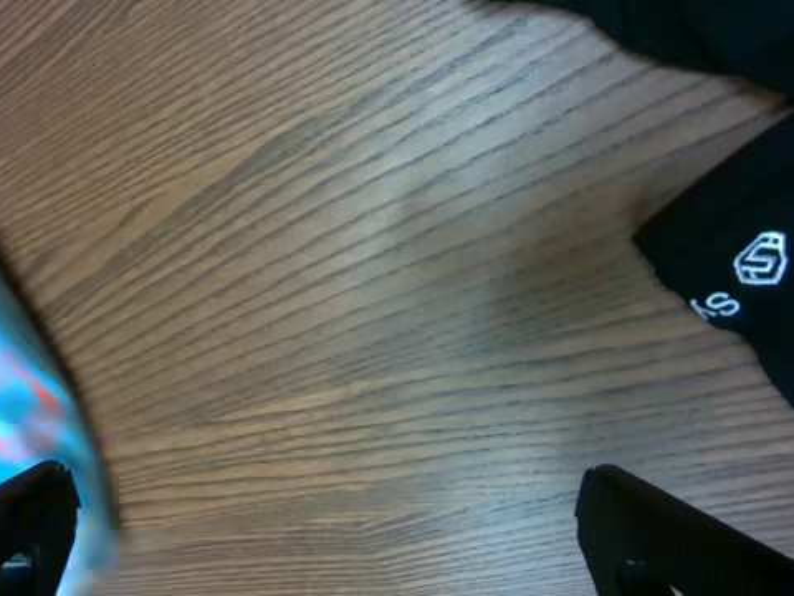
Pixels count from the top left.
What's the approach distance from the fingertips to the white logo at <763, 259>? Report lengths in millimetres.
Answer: 95 millimetres from the fingertips.
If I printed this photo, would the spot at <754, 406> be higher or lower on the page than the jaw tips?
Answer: The spot at <754, 406> is higher in the photo.
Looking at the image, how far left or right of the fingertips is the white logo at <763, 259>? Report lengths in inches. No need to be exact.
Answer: It comes to 6 inches right.
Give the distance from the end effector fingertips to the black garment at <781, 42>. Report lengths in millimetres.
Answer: Approximately 195 millimetres.
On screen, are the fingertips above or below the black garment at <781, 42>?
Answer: In the picture, the fingertips are below the black garment at <781, 42>.
